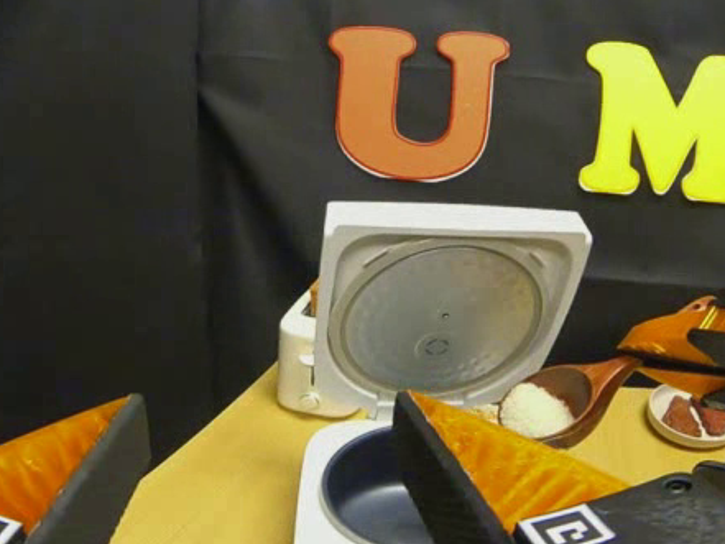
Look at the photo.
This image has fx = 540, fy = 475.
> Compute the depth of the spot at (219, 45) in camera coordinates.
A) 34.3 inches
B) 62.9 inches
A) 34.3 inches
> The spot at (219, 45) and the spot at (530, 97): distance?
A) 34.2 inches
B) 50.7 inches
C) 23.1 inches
C) 23.1 inches
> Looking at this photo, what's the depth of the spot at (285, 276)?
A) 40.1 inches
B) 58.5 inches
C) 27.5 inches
A) 40.1 inches
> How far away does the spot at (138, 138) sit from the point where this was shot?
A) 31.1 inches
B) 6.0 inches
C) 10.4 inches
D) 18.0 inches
A) 31.1 inches
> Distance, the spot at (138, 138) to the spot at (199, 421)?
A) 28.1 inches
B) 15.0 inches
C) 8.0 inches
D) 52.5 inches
A) 28.1 inches
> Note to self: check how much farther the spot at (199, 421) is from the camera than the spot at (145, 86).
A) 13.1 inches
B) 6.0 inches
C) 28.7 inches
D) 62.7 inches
A) 13.1 inches
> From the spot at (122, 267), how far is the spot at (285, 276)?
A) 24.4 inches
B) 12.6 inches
B) 12.6 inches
